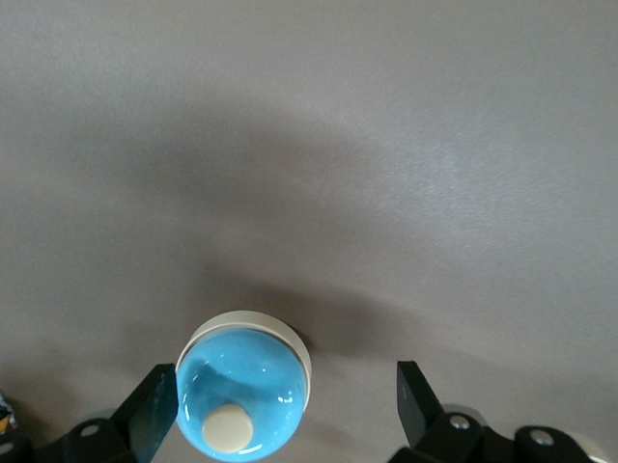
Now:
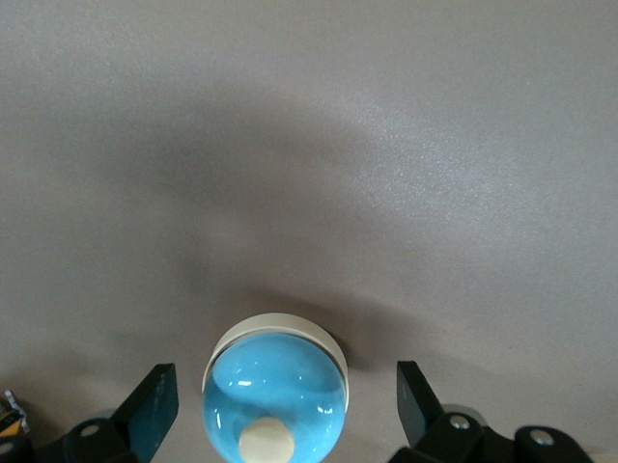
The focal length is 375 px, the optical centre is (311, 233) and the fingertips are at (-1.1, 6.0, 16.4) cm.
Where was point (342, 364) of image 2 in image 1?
[303, 356]
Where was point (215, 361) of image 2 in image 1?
[186, 354]
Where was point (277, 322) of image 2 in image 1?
[243, 319]
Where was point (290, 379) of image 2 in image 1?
[252, 370]
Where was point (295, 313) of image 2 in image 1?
[266, 309]
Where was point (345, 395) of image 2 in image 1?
[305, 386]
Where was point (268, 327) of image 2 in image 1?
[235, 323]
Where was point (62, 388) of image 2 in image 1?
[48, 385]
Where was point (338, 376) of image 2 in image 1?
[298, 368]
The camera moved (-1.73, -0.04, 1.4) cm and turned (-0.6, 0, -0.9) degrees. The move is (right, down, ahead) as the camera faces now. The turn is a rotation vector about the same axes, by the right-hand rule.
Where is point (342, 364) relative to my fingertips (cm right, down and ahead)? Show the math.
Match in image 1: (303, 356)
Lens distortion: small
Without the rotation = (303, 356) rotated by (0.6, 0, 0.9) degrees = (301, 352)
Disparity in x = 301 - 342 = -41 px
Pixels from centre = 301 - 311 = -10 px
Depth = (focal length * move right - pixels from centre * move ahead) / disparity = (375 * (-1.73) - (-10) * 1.4) / (-41) = (-648.75 - (-14)) / (-41) = -634.75 / (-41) = 15.5 cm
Right of the camera = (x - centre x) * depth / focal length = (342 - 311) * 15.5 / 375 = 1.3 cm
Down from the camera = (y - centre y) * depth / focal length = (364 - 233) * 15.5 / 375 = 5.4 cm
Offset = (right, down, depth) - fingertips = (1.3, 5.4, 15.5) - (-1.1, 6.0, 16.4) = (2.4, -0.6, -0.9) cm
Would the fingertips close on that exact spot? maybe
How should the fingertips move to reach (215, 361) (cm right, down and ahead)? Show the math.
Match in image 1: (186, 354)
Lens distortion: small
Without the rotation = (186, 354) rotated by (0.6, 0, 0.9) degrees = (185, 348)
Disparity in x = 185 - 215 = -30 px
Pixels from centre = 185 - 311 = -126 px
Depth = (focal length * move right - pixels from centre * move ahead) / disparity = (375 * (-1.73) - (-126) * 1.4) / (-30) = (-648.75 - (-176.4)) / (-30) = -472.35 / (-30) = 15.7 cm
Right of the camera = (x - centre x) * depth / focal length = (215 - 311) * 15.7 / 375 = -4.0 cm
Down from the camera = (y - centre y) * depth / focal length = (361 - 233) * 15.7 / 375 = 5.4 cm
Offset = (right, down, depth) - fingertips = (-4.0, 5.4, 15.7) - (-1.1, 6.0, 16.4) = (-2.9, -0.6, -0.7) cm
Would the fingertips close on that exact spot? maybe
